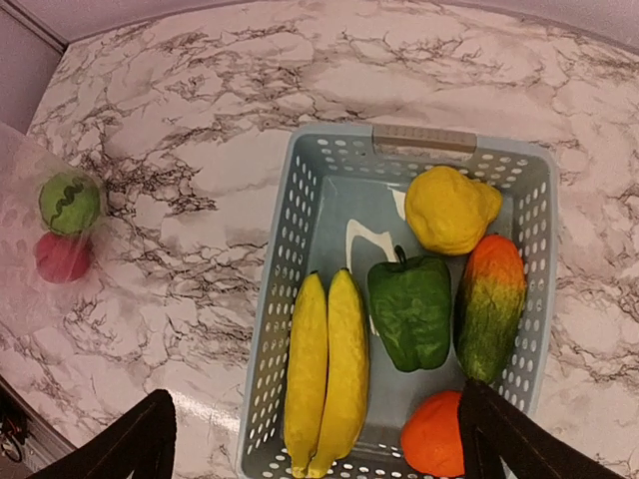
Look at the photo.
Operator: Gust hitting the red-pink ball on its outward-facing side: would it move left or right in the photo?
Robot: right
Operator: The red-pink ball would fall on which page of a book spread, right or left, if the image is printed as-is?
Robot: left
